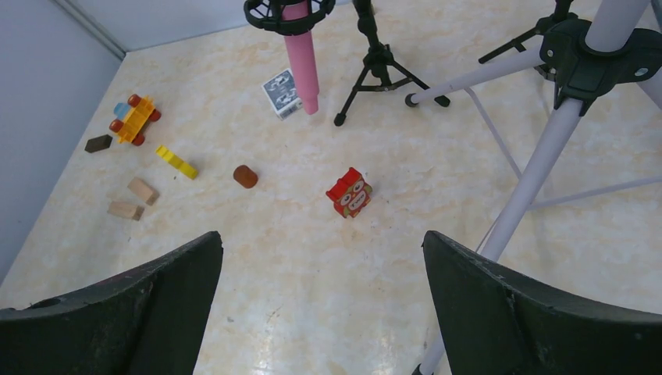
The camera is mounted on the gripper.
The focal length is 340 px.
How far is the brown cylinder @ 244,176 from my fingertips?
41.2 cm.
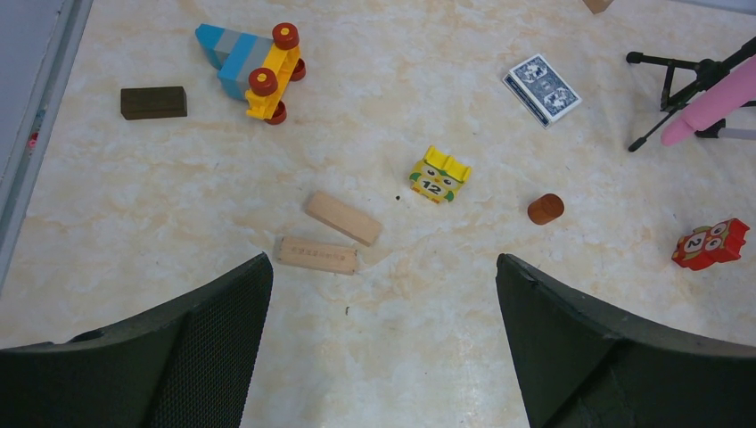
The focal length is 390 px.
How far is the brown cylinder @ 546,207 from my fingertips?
33.3 cm.
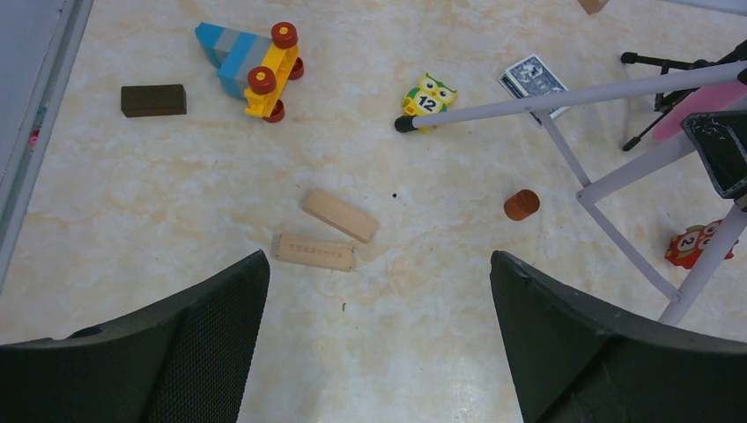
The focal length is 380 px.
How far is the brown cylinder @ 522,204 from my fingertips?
32.0 cm.
